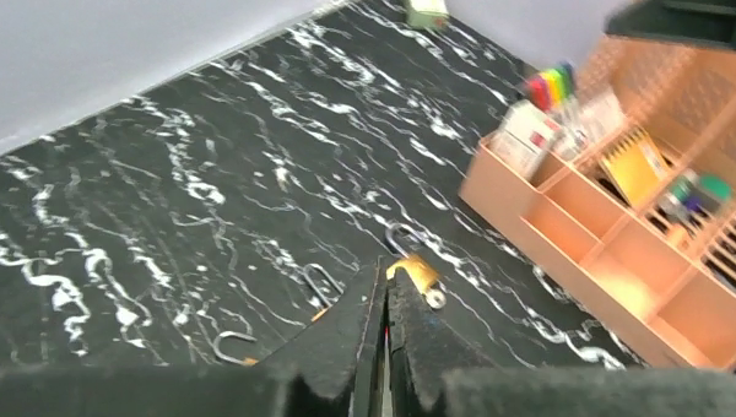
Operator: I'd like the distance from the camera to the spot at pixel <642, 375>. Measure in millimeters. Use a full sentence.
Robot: The spot at pixel <642, 375> sits 33 millimeters from the camera.
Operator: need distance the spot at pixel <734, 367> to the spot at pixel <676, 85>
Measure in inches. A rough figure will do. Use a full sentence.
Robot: The actual distance between the spot at pixel <734, 367> and the spot at pixel <676, 85> is close to 15 inches.
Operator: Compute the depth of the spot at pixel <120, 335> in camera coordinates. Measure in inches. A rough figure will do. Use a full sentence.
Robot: From the viewpoint of this photo, the spot at pixel <120, 335> is 19 inches away.
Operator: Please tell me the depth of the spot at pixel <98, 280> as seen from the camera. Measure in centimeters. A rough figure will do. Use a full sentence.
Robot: The spot at pixel <98, 280> appears at a camera distance of 51 centimeters.
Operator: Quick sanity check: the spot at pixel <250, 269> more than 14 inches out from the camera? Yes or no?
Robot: Yes.
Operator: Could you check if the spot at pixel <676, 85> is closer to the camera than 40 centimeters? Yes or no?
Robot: No.
